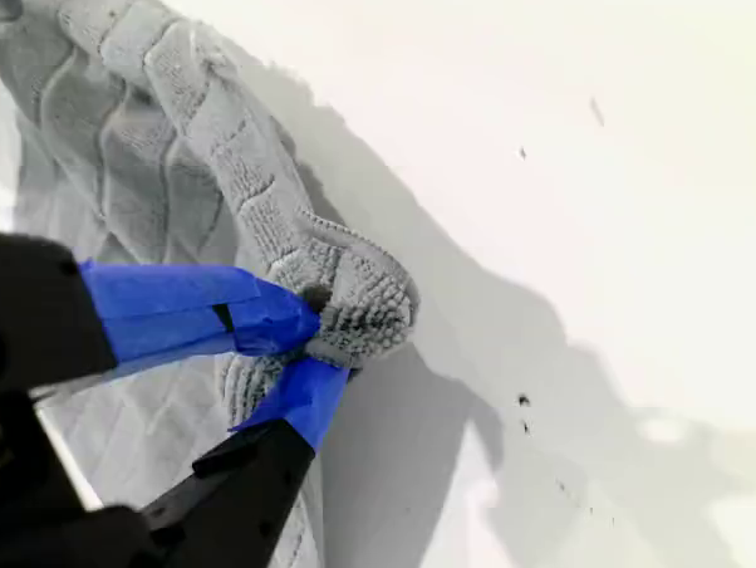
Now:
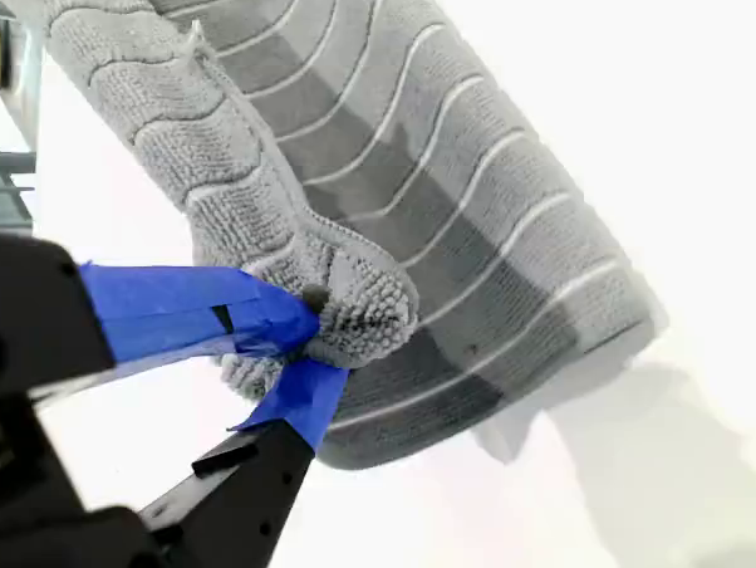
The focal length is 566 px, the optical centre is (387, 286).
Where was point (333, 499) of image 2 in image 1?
out of view
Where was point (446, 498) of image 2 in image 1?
out of view
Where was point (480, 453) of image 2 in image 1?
out of view
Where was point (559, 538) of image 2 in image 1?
out of view
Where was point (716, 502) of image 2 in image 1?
out of view
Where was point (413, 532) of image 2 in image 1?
out of view
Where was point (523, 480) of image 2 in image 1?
out of view
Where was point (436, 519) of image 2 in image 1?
out of view
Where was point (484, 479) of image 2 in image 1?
out of view
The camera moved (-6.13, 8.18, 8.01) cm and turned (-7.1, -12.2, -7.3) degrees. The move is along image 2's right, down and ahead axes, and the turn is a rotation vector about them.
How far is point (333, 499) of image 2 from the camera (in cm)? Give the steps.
Match in image 1: out of view, so can't triangulate
Estimated depth ~ 30.0 cm
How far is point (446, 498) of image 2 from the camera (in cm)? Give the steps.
Match in image 1: out of view, so can't triangulate
Estimated depth ~ 24.6 cm
